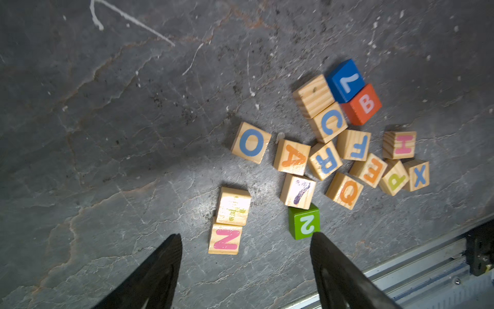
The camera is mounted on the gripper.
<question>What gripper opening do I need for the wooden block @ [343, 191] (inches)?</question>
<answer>1.3 inches</answer>
